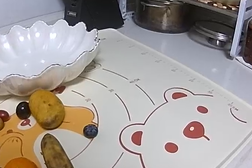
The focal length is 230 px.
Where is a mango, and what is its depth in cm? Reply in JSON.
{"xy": [47, 109], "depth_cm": 33.0}
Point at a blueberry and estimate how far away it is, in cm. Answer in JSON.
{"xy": [91, 131], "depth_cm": 32.0}
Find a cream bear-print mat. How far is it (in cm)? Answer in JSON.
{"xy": [191, 158], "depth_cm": 29.2}
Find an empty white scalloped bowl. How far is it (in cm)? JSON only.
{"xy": [31, 56], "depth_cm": 52.0}
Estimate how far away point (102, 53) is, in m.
0.54
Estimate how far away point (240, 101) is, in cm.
38.6
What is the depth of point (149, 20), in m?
0.65
